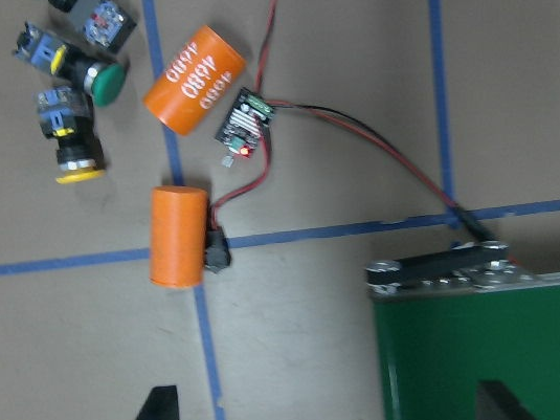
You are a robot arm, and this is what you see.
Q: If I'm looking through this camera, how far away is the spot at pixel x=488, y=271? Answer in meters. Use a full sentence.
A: Looking through the camera, the spot at pixel x=488, y=271 is about 0.382 meters away.
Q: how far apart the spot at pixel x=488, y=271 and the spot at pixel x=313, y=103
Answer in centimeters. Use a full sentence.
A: Taking depth into account, the spot at pixel x=488, y=271 and the spot at pixel x=313, y=103 are 19.2 centimeters apart.
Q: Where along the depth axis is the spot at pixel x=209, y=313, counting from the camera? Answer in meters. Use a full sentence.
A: The distance from the camera to the spot at pixel x=209, y=313 is 0.404 meters.
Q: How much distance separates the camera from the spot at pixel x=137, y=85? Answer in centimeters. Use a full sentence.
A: Relative to the camera, the spot at pixel x=137, y=85 sits at a depth of 37.0 centimeters.
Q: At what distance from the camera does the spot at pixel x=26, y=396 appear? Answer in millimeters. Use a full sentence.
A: Measured from the camera, the spot at pixel x=26, y=396 is 419 millimeters away.
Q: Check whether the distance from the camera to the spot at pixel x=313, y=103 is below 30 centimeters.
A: No.
